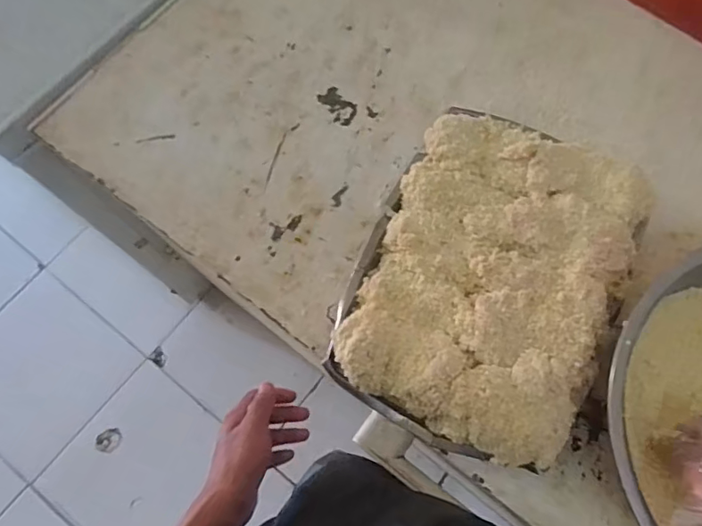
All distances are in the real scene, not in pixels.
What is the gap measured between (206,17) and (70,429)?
47.62 inches

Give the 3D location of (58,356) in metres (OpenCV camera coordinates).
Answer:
(-0.807, 0.259, 1.590)

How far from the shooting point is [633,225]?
1.953ft

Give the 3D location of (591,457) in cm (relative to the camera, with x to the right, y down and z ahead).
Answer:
(26.6, 21.6, 58.3)

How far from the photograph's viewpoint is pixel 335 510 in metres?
0.481

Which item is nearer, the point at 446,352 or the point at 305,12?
the point at 446,352

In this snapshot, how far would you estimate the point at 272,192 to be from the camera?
28.03 inches

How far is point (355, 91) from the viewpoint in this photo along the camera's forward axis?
0.745m

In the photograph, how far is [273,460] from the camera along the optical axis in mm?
569

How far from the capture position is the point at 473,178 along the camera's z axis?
63.8 centimetres

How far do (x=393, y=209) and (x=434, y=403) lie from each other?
236 mm

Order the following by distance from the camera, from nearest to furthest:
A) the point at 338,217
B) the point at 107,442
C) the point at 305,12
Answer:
the point at 338,217 < the point at 305,12 < the point at 107,442

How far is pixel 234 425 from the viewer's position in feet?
1.718

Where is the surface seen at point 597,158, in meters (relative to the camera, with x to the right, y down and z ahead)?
(0.282, -0.120, 0.604)

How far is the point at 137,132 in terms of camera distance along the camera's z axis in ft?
2.449

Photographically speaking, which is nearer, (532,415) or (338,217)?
(532,415)

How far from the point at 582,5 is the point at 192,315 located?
1.209 m

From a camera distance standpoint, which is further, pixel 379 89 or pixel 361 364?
pixel 379 89

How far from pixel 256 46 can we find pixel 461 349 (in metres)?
0.508

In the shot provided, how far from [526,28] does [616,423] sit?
0.550 meters

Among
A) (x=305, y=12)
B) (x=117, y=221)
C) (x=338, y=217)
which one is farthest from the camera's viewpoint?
(x=117, y=221)

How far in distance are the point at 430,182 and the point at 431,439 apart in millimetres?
293

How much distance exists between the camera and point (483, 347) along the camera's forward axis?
566 mm
